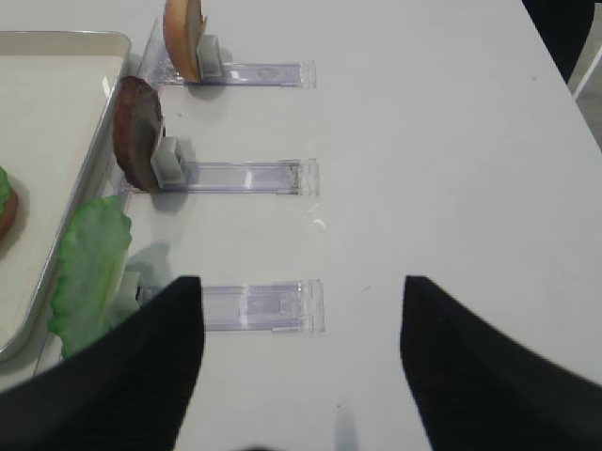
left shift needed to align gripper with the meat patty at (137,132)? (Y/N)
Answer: Y
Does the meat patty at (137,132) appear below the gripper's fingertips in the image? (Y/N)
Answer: N
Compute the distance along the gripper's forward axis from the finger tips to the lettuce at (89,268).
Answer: approximately 5.3 inches
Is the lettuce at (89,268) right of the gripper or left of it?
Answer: left
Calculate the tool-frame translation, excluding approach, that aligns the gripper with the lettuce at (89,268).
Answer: left by 4.9 inches; down by 2.5 inches
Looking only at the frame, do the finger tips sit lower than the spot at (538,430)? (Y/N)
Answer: N
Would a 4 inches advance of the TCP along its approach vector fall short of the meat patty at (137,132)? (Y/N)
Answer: Y
